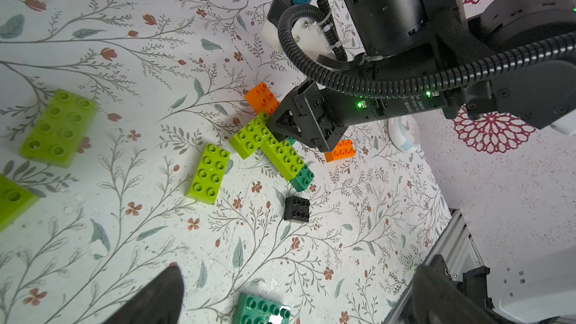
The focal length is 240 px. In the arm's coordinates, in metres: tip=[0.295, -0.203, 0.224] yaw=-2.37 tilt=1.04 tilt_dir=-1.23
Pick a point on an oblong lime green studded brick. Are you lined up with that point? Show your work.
Oblong lime green studded brick: pixel (51, 145)
Where the gripper would land if lowered straight down: (180, 266)
Error right in the picture ~ -0.130 m
Error up in the picture ~ 0.094 m
Picture right, in the arm's axes = (cos(yaw), sin(yaw)) = (cos(-2.37), sin(-2.37)) = (-0.717, -0.697)
Picture up, in the arm's axes = (-sin(yaw), cos(yaw)) = (0.697, -0.717)
Move = error right * picture right + error up * picture up = -0.130 * (-0.717, -0.697) + 0.094 * (0.697, -0.717) = (0.159, 0.023) m
Target = tip + move = (0.295, -0.203) + (0.159, 0.023) = (0.454, -0.180) m
Length of the move = sqrt(0.159**2 + 0.023**2) = 0.161 m
Lined up (within 0.02 m)? 0.161 >= 0.02, so no
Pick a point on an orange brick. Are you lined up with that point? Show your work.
Orange brick: pixel (345, 149)
Where the gripper would land if lowered straight down: (180, 266)
Error right in the picture ~ 0.253 m
Error up in the picture ~ 0.185 m
Picture right, in the arm's axes = (cos(yaw), sin(yaw)) = (cos(-2.37), sin(-2.37)) = (-0.717, -0.697)
Picture up, in the arm's axes = (-sin(yaw), cos(yaw)) = (0.697, -0.717)
Move = error right * picture right + error up * picture up = 0.253 * (-0.717, -0.697) + 0.185 * (0.697, -0.717) = (-0.052, -0.309) m
Target = tip + move = (0.295, -0.203) + (-0.052, -0.309) = (0.243, -0.512) m
Length of the move = sqrt((-0.052)**2 + (-0.309)**2) = 0.313 m
Lined up (within 0.02 m)? 0.313 >= 0.02, so no
